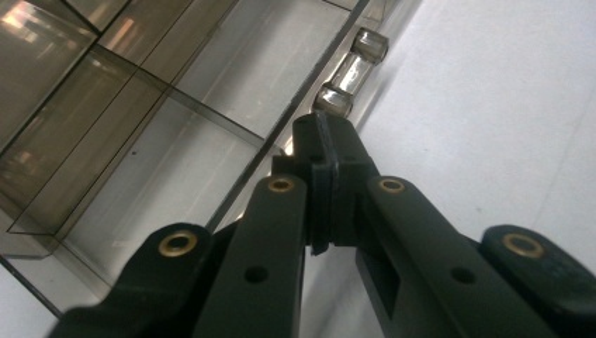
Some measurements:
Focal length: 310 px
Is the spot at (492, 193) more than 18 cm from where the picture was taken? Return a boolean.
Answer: False
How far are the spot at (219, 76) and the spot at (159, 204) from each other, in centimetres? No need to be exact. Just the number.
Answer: 6
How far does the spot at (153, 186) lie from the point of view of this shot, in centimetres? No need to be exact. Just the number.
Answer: 12
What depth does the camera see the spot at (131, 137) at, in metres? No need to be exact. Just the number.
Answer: 0.13
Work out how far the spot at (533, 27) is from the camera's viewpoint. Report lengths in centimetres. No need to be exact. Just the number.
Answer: 12
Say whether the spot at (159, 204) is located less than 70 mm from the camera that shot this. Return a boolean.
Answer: False
